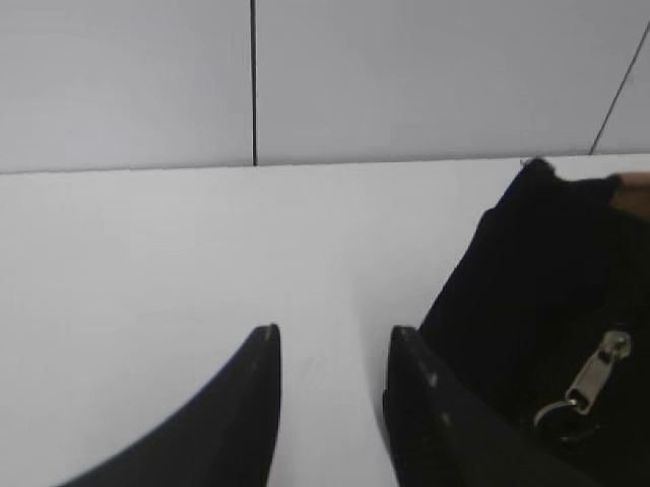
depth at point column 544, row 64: 501 mm
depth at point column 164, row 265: 401 mm
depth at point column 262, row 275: 397 mm
